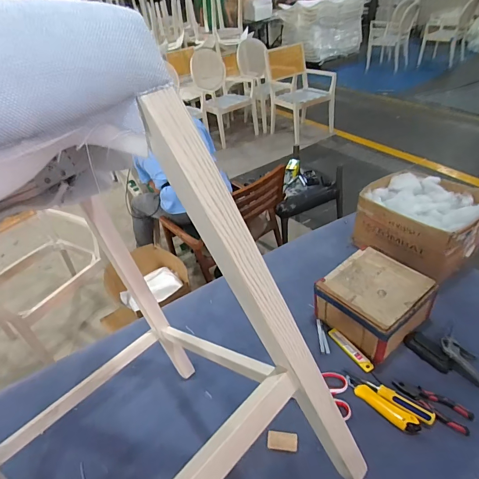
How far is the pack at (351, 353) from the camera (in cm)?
83.2
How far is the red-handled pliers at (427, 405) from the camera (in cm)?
71.8
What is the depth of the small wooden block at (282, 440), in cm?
70.0
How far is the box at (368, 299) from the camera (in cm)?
86.6
